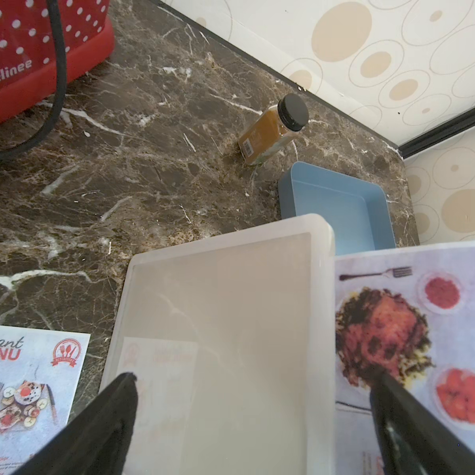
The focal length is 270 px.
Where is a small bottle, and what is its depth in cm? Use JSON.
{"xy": [283, 119], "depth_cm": 33.1}
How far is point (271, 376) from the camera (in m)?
0.139
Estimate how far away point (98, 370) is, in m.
0.246
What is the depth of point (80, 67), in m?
0.276
